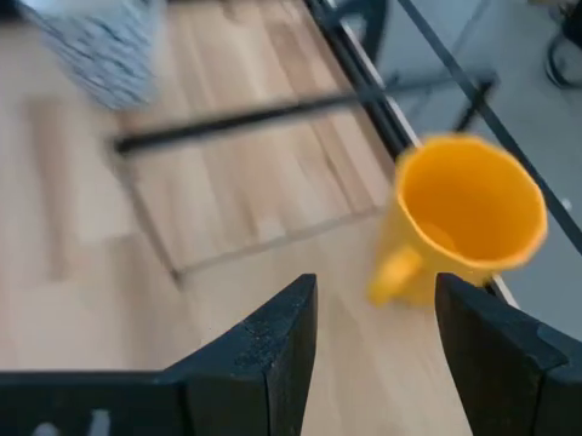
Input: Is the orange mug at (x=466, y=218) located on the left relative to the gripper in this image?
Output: No
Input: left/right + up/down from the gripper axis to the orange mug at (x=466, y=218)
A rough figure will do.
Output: Right: 72 mm; down: 38 mm
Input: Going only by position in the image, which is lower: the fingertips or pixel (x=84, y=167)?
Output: The fingertips
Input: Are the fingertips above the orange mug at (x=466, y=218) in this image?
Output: No
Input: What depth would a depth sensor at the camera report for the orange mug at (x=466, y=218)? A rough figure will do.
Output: 267 mm
